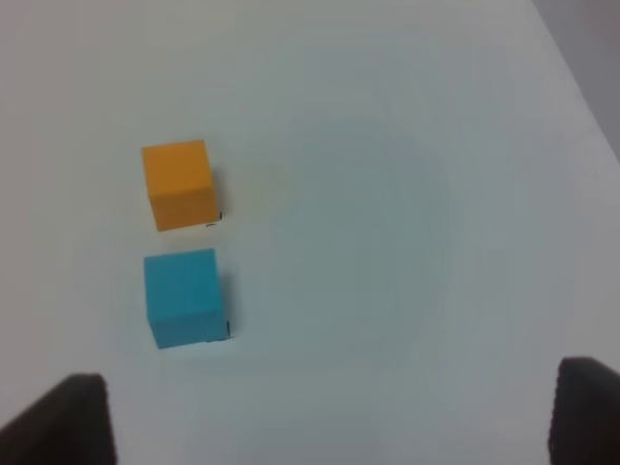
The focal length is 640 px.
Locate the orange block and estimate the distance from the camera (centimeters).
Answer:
[179,183], 40.2 centimeters

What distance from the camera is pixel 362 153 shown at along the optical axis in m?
0.479

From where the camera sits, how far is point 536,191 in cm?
46.6

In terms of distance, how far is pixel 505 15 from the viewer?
0.579 meters

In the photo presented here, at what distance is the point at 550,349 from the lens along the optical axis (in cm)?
39.6

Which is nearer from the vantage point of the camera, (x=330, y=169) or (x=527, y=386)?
(x=527, y=386)

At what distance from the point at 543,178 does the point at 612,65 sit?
4.16 inches

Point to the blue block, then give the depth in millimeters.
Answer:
(184, 297), 358 millimeters

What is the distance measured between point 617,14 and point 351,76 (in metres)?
0.200

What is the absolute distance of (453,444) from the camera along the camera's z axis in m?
0.360

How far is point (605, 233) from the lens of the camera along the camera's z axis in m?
0.449

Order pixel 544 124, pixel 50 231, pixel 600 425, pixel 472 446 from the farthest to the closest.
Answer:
pixel 544 124
pixel 50 231
pixel 472 446
pixel 600 425

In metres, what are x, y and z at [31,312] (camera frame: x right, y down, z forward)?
(-0.167, 0.048, 0.390)

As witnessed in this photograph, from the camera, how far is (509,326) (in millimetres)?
404

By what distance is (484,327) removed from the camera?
40.2cm

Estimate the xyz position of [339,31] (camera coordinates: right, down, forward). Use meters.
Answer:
(0.025, -0.172, 0.555)

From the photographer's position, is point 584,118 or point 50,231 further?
point 584,118

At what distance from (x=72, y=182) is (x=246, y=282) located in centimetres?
14.5

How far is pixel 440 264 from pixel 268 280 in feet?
0.373
